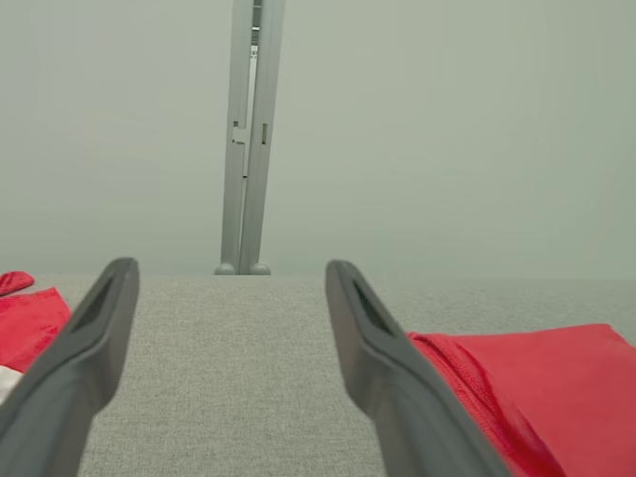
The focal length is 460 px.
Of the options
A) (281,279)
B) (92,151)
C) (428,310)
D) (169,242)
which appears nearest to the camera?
(428,310)

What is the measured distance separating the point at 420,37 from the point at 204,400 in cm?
70.9

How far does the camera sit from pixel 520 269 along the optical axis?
1.05 meters

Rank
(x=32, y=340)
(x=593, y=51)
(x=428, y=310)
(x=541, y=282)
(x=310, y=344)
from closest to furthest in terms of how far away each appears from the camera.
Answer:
(x=32, y=340), (x=310, y=344), (x=428, y=310), (x=541, y=282), (x=593, y=51)

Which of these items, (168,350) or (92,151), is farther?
(92,151)

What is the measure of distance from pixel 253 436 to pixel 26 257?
65.3 centimetres

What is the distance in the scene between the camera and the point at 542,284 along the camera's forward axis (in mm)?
627

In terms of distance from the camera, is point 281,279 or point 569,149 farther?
point 569,149

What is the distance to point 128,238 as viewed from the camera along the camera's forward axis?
77.3 centimetres

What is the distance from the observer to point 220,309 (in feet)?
1.42

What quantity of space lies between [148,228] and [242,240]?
0.18 metres

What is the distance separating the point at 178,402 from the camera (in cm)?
30.4

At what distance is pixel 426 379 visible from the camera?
8.0 cm

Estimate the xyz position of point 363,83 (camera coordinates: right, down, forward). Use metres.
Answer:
(0.073, -0.262, 0.805)

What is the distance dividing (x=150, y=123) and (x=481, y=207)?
647mm

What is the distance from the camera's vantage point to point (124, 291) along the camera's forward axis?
87 mm

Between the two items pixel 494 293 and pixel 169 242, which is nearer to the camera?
pixel 494 293

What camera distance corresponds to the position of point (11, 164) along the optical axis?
66.7cm

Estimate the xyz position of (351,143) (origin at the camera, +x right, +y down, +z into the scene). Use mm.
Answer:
(55, -169, 837)

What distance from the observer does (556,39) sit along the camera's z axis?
880mm

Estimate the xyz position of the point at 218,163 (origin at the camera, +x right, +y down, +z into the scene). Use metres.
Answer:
(-0.171, -0.132, 0.776)

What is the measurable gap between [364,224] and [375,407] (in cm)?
82.6

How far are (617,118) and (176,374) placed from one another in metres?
0.98
